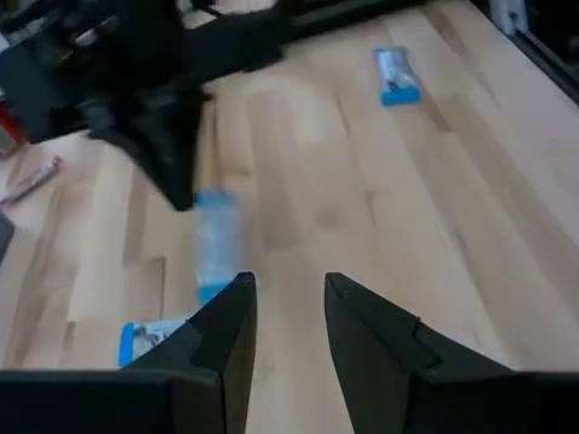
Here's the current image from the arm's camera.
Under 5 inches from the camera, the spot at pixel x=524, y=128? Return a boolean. false
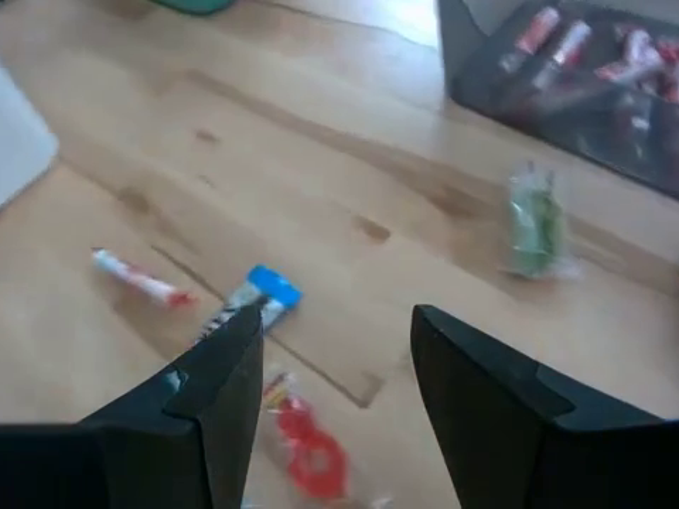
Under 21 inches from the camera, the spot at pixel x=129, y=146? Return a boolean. true
